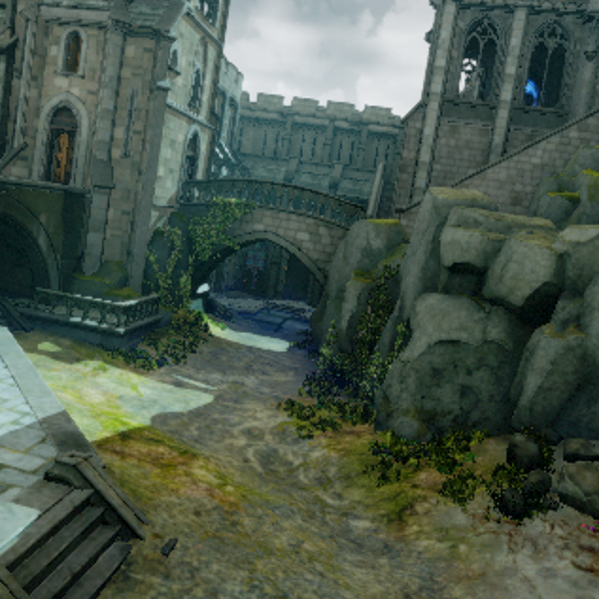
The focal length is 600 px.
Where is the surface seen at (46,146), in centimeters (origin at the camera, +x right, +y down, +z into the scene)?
(-1163, -706, 2665)

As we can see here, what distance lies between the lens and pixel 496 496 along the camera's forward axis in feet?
45.8

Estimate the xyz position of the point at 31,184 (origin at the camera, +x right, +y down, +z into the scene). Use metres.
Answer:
(-9.88, -4.28, 21.45)

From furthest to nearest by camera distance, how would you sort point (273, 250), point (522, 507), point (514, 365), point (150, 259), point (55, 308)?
point (273, 250) > point (150, 259) > point (55, 308) > point (514, 365) > point (522, 507)

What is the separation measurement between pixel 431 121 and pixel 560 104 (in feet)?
20.3

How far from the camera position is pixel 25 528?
9.16 metres

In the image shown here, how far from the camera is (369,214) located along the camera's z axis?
40.5 metres

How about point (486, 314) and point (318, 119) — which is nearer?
point (486, 314)

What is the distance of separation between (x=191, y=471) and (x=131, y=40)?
20187 millimetres

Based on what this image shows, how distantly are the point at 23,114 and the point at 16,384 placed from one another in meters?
16.2

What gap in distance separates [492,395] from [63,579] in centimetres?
1253

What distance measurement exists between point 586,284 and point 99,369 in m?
15.4

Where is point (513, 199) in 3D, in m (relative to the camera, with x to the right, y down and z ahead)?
(9.68, -4.68, 27.86)

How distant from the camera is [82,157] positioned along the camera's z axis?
26414mm

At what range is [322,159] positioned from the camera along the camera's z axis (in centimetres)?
4921

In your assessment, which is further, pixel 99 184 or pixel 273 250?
pixel 273 250

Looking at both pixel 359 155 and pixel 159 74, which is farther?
pixel 359 155

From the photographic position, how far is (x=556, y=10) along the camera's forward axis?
28.7 metres

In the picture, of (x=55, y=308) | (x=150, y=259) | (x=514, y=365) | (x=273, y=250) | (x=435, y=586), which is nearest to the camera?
(x=435, y=586)

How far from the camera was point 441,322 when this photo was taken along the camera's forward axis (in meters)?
18.8

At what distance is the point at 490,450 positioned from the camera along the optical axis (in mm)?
16259

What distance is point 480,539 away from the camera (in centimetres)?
1341

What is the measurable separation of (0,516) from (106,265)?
18337 mm
